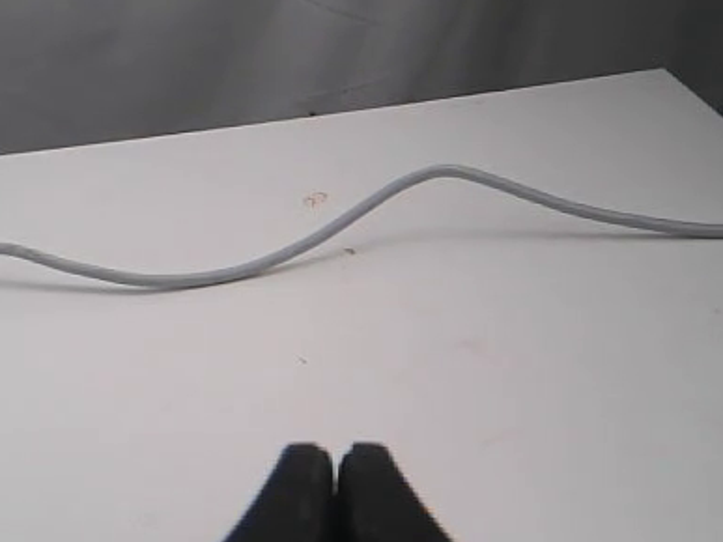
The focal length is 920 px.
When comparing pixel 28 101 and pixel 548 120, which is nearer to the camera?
pixel 548 120

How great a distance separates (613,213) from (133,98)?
0.586m

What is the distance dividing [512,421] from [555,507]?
0.164 ft

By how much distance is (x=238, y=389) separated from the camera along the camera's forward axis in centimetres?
42.4

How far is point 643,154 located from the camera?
59.9 cm

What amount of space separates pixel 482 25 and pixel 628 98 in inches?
13.45

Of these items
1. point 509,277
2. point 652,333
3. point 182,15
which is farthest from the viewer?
point 182,15

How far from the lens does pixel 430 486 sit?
14.42 inches

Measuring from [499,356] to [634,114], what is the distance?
0.944 feet

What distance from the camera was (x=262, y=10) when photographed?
0.935 m

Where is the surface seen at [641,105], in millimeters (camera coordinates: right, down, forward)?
(195, -115, 660)

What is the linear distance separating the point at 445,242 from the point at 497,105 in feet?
0.639

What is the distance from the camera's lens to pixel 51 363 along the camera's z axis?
44.9cm

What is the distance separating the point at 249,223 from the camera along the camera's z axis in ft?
1.827

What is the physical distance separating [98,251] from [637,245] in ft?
1.008

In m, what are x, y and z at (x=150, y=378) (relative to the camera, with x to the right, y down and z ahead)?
(-0.101, 0.051, 0.435)

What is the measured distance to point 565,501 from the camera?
0.356 meters

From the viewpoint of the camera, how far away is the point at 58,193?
0.607 m

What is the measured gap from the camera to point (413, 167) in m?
0.608

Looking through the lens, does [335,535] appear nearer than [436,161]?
Yes

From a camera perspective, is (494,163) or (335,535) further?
(494,163)

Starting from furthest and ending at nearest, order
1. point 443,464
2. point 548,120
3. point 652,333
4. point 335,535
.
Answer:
point 548,120 > point 652,333 > point 443,464 > point 335,535

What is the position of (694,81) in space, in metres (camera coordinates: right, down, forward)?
(0.363, -0.207, 1.041)
